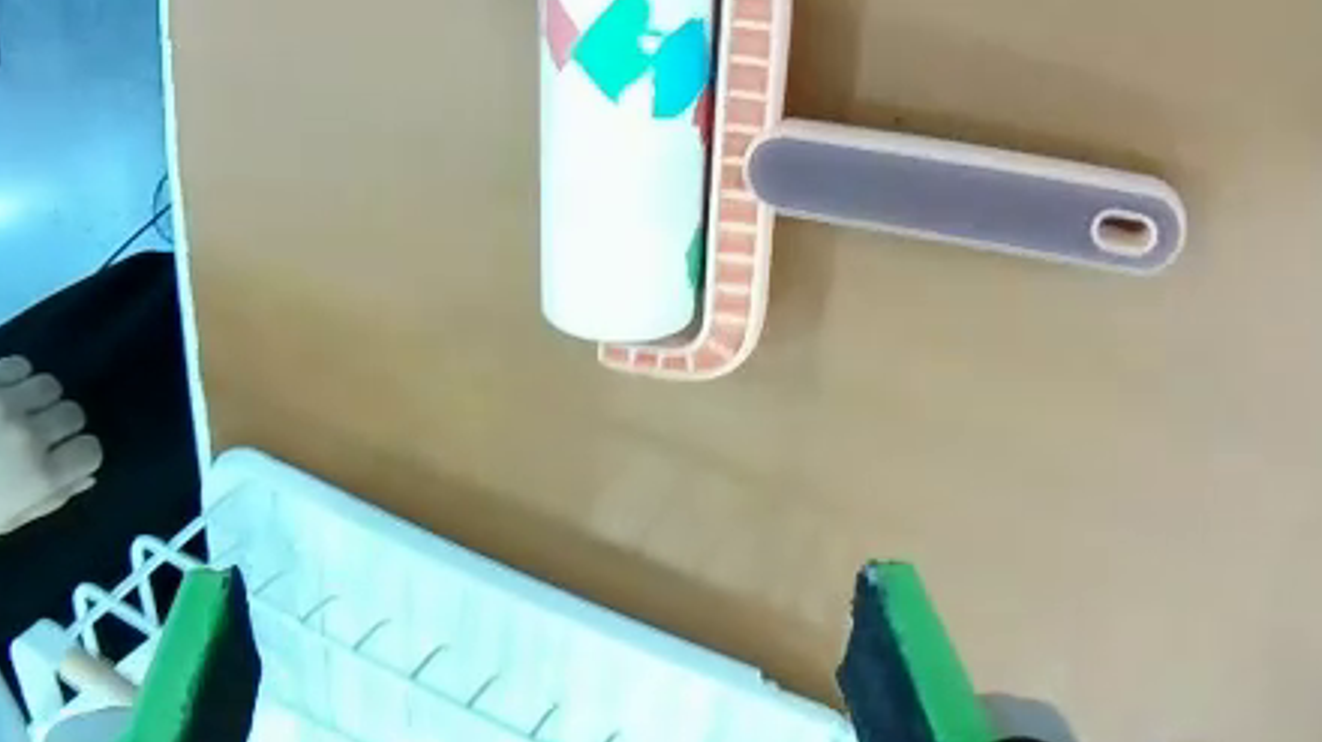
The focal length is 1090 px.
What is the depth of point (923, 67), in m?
0.278
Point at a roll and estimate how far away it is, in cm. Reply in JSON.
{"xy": [626, 4], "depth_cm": 26.2}
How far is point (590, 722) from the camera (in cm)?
39.1
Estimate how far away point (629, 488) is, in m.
0.386
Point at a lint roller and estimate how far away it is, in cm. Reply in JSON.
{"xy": [671, 154], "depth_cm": 28.2}
